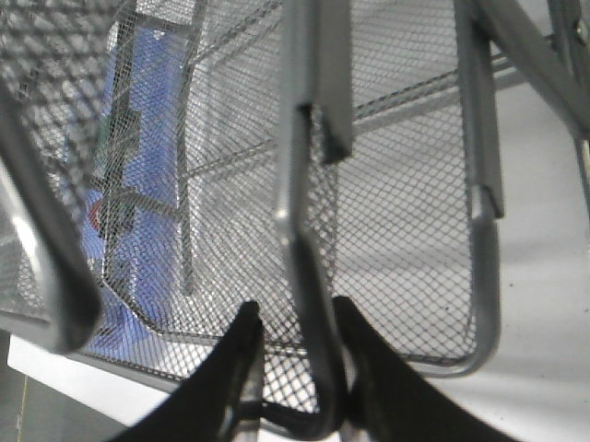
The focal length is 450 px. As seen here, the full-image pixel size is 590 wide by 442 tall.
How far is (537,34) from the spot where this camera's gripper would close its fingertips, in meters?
0.10

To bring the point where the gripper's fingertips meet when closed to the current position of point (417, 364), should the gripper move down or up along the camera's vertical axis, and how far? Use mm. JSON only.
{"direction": "down", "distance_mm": 20}

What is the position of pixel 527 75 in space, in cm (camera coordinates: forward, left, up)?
(13.1, -6.7, 3.9)

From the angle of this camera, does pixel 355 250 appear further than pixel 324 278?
Yes

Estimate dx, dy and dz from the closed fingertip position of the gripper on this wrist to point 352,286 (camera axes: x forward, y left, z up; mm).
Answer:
(117, -28, -7)

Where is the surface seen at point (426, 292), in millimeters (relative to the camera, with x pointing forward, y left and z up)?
(206, -61, -37)

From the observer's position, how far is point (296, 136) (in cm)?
7.2

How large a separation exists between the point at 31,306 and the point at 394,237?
0.16 m

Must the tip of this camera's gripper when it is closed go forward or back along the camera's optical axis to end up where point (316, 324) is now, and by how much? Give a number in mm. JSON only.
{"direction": "back", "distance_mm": 39}

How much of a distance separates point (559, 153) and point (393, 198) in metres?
0.07

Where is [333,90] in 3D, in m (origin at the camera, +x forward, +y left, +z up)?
(0.075, -0.007, 0.020)

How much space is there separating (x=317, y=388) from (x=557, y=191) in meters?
0.13

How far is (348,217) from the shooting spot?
23.7 cm

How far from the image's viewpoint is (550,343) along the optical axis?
6.51 inches

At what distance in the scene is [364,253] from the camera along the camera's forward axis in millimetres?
229

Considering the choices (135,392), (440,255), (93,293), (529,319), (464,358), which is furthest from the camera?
(135,392)

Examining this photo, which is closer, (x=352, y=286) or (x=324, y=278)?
(x=324, y=278)

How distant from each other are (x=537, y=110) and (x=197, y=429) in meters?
0.17

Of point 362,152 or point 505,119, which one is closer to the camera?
point 505,119

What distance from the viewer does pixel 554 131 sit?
0.574ft

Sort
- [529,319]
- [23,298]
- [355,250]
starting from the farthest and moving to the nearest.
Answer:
[355,250] > [529,319] > [23,298]

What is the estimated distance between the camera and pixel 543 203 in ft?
0.57

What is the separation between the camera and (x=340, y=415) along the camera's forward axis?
0.280 ft

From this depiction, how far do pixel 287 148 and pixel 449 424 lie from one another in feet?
0.15

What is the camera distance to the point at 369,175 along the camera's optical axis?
0.755ft

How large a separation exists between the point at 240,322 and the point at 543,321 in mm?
126

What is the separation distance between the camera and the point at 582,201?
0.16 m
